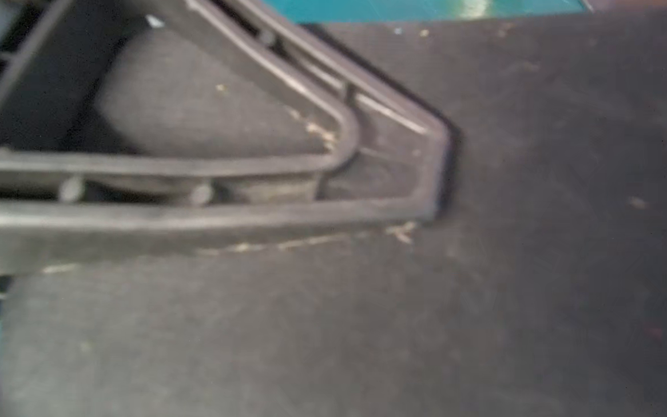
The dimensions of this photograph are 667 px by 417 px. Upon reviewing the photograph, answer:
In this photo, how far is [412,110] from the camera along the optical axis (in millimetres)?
58

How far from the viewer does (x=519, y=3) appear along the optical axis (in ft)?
1.141

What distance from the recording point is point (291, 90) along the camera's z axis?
0.196 feet

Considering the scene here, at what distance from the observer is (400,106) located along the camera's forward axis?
2.30 inches

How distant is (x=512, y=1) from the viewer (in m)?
0.351
